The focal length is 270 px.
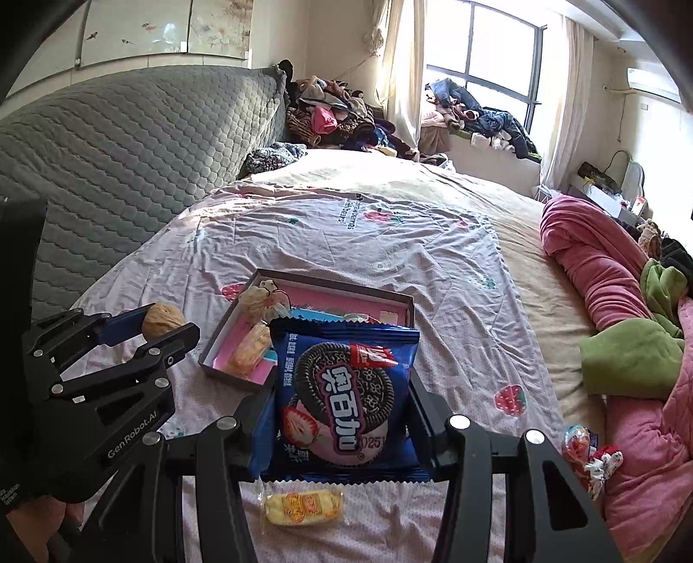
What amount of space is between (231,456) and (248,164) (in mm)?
1292

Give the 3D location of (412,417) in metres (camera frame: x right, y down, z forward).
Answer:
(0.025, 0.041, 0.088)

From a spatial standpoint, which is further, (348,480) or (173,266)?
(173,266)

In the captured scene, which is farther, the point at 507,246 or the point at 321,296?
the point at 507,246

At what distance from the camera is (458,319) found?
18.14 inches

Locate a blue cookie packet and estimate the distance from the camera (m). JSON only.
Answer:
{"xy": [344, 399], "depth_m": 0.092}

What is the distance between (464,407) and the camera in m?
0.335

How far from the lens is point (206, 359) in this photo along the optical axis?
1.166ft

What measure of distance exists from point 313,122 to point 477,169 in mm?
1693

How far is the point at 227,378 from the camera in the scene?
33.9cm

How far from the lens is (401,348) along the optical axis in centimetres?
10.6

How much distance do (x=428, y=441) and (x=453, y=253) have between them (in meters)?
0.609

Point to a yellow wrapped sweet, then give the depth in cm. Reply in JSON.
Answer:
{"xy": [303, 507], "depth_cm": 21.2}

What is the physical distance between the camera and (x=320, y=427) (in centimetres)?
8.9

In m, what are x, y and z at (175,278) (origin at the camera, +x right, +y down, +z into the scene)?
(-0.371, -0.053, 0.498)

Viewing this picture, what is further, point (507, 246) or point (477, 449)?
point (507, 246)

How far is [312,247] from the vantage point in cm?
58.8

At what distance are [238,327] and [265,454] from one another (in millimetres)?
375

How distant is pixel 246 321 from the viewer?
418mm
